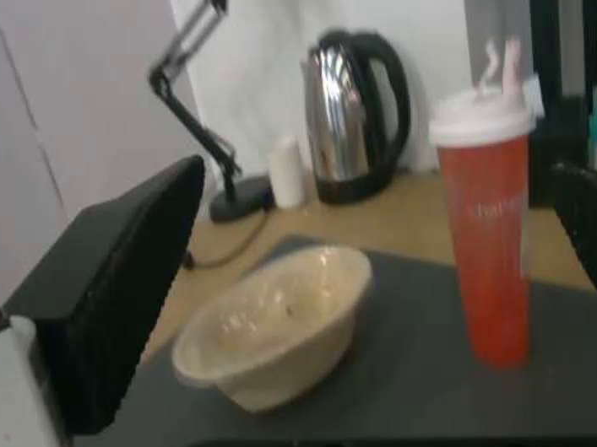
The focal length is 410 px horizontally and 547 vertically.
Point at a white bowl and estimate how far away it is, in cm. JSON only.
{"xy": [281, 300], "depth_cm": 48.7}
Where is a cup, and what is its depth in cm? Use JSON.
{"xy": [481, 127], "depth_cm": 32.0}
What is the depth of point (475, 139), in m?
0.320
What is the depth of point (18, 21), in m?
0.932
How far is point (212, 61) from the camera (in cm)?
111.1
